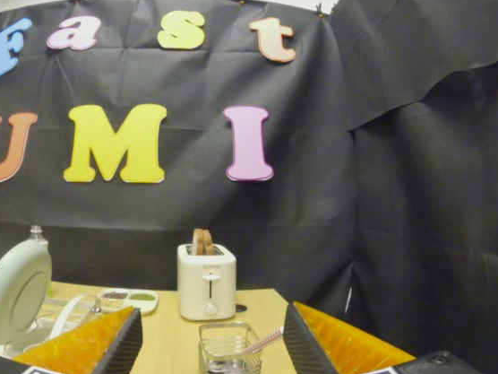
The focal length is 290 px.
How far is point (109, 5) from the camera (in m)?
0.922
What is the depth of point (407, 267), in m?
0.672
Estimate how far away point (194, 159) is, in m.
0.940
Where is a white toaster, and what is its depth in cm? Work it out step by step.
Position in the image: (206, 281)
Opposite edges: (177, 282), (236, 282)
Span in pixels = 236 - 177 = 59 px
Actual span: about 12.3 cm
Depth = focal length * actual span / span in pixels = 290 * 12.3 / 59 = 60.5 cm
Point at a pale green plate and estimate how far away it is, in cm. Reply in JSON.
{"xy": [14, 292], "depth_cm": 29.3}
